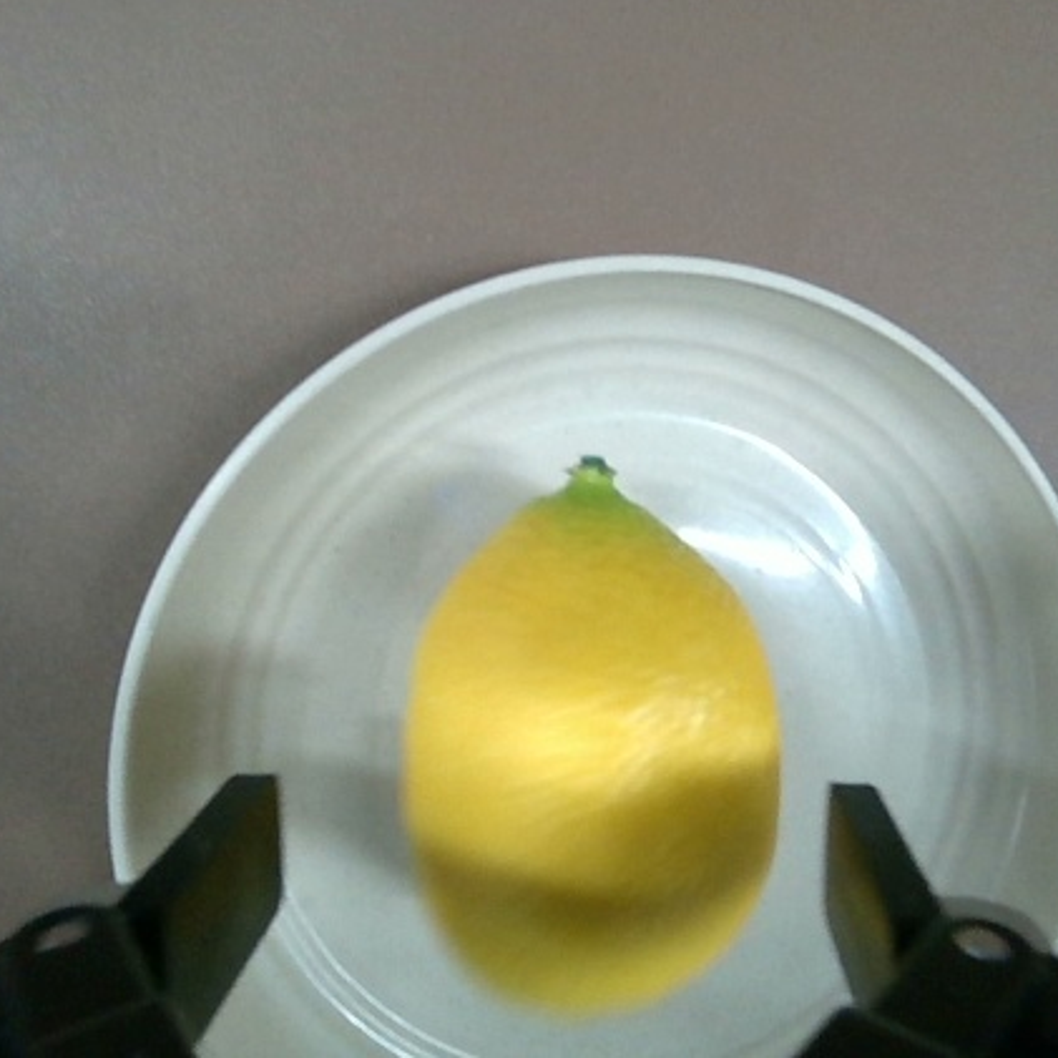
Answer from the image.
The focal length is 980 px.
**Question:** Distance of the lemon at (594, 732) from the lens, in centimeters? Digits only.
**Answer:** 15.4

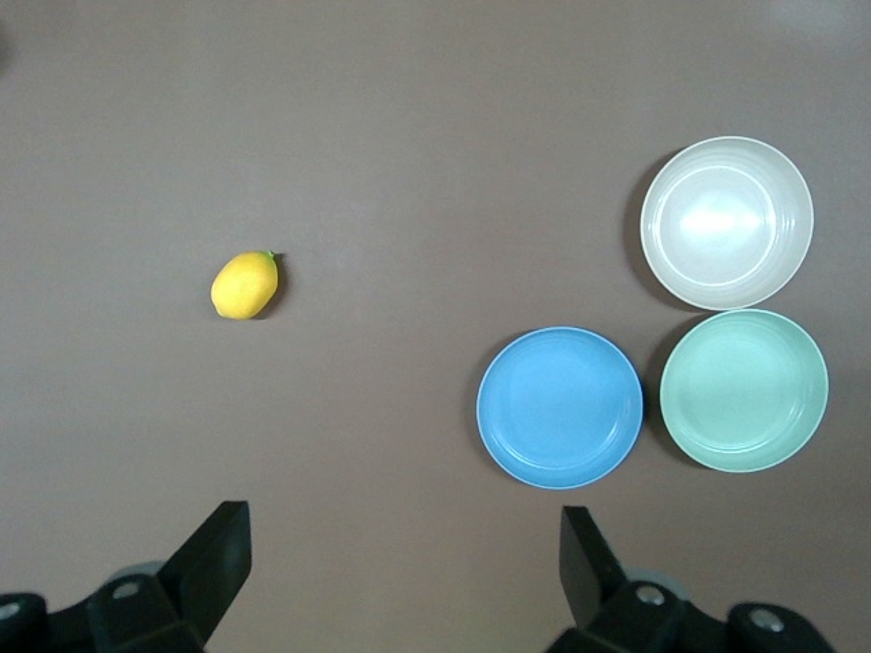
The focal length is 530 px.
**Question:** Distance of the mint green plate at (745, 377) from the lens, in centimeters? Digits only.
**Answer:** 63.3

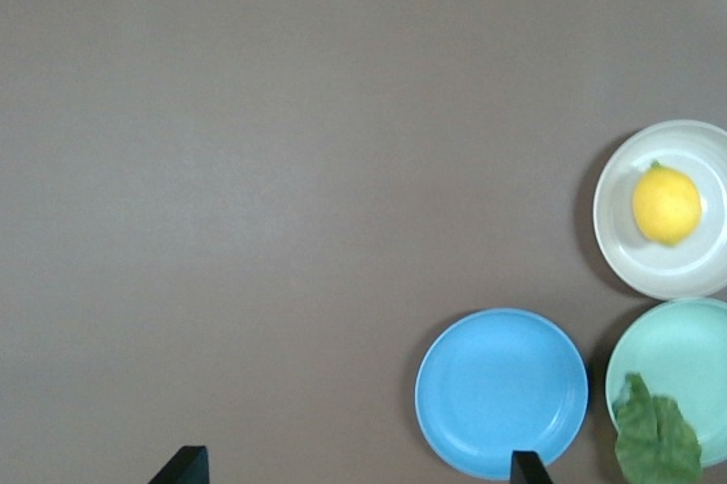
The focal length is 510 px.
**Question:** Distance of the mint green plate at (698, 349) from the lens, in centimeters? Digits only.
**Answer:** 59.7

